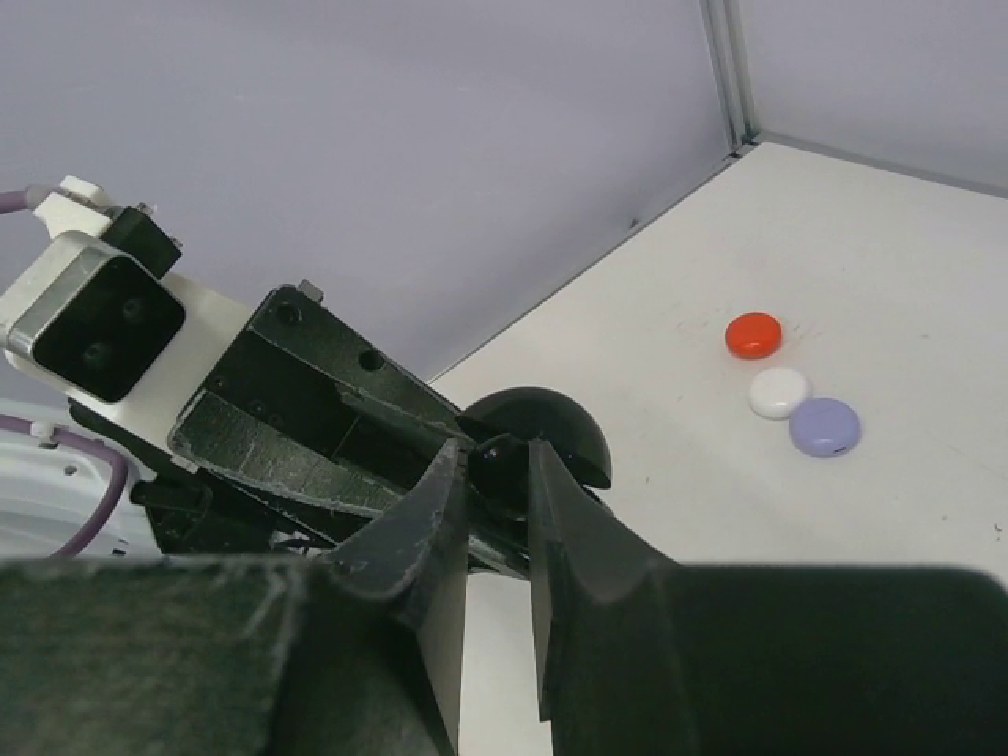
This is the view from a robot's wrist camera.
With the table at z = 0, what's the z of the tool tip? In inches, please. The drop is 13.1 inches.
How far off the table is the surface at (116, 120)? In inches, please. Its height is 15.0 inches.
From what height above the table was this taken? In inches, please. The camera is at 17.3 inches.
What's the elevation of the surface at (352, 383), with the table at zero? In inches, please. Its height is 12.9 inches.
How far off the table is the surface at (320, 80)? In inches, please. Its height is 12.5 inches.
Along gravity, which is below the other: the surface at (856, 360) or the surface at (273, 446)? The surface at (856, 360) is lower.
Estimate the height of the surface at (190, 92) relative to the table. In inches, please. Its height is 14.5 inches.
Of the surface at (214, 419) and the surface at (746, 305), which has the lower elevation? The surface at (746, 305) is lower.
